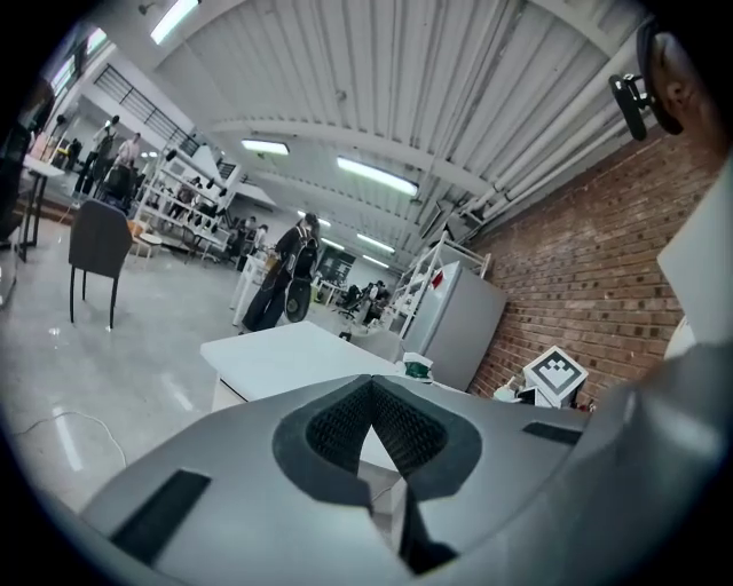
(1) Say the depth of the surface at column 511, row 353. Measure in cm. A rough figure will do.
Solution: Roughly 102 centimetres.
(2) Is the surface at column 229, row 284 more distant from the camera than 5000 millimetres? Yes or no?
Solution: no
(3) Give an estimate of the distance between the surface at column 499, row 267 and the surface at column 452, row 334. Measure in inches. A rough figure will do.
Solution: 41 inches
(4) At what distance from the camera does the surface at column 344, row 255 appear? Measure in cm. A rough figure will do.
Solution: Roughly 478 centimetres from the viewpoint.
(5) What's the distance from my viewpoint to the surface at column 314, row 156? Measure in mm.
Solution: It's roughly 2683 millimetres from the lens.
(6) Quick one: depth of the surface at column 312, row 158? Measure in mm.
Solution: Estimated at 2761 millimetres.
